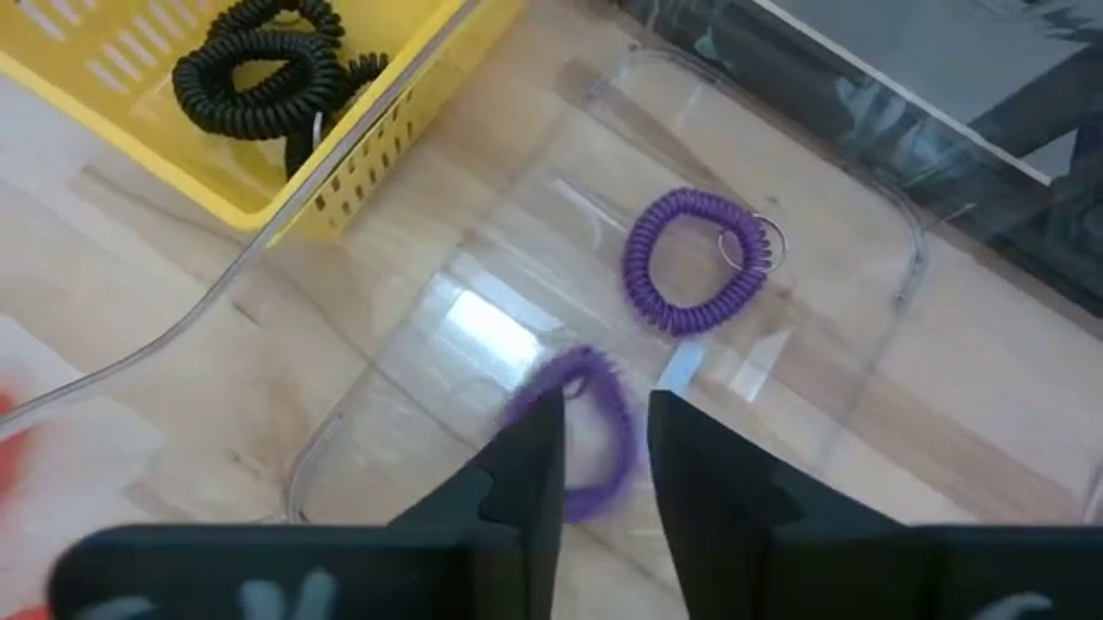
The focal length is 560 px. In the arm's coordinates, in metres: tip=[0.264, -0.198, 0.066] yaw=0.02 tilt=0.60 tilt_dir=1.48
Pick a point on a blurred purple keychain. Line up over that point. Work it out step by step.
Blurred purple keychain: at (595, 388)
Where the gripper would land: (567, 425)
Error right in the image ≈ 0.008 m
Error up in the image ≈ 0.012 m
Image right, in the arm's axes = (cos(yaw), sin(yaw)) = (cos(0.02), sin(0.02)) = (1.000, 0.020)
Image up, in the arm's axes = (-sin(yaw), cos(yaw)) = (-0.020, 1.000)
Move = error right × image right + error up × image up = 0.008 × (1.000, 0.020) + 0.012 × (-0.020, 1.000) = (0.008, 0.012) m
Goal = tip + move = (0.264, -0.198) + (0.008, 0.012) = (0.272, -0.186) m
Length of the move = √(0.008² + 0.012²) = 0.014 m
Lined up to begin with (within 0.02 m)? 0.014 < 0.02, so yes
